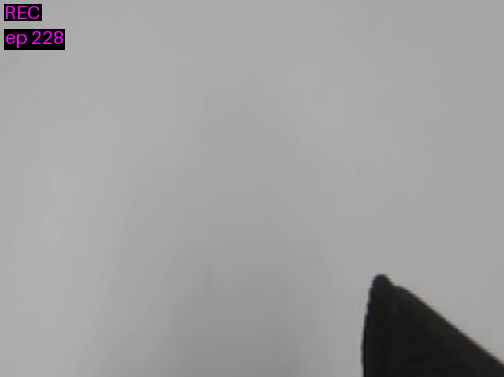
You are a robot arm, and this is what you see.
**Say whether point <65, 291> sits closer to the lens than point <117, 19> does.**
Yes.

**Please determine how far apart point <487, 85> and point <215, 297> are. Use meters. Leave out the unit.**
0.238

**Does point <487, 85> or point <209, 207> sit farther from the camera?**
point <487, 85>

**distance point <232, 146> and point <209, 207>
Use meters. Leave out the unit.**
0.046

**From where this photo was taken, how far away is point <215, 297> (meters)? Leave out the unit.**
0.364

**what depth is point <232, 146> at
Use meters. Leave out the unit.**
0.420

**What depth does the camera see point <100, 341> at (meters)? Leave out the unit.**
0.341

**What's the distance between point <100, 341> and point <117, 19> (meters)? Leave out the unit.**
0.226

